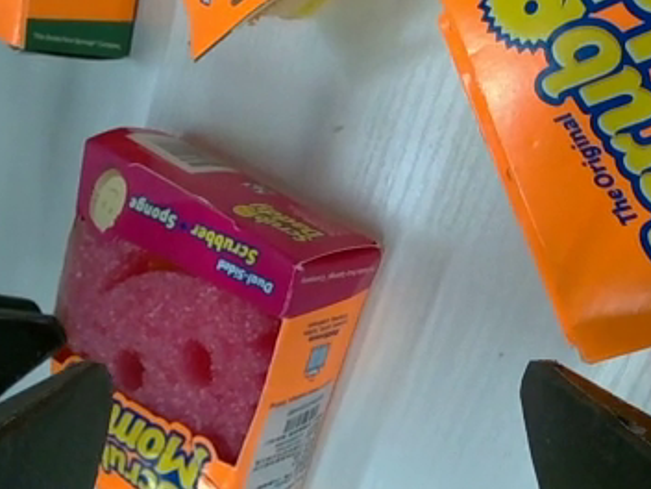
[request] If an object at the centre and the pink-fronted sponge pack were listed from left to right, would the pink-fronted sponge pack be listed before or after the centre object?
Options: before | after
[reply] before
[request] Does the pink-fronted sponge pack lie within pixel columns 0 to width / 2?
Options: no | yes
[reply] yes
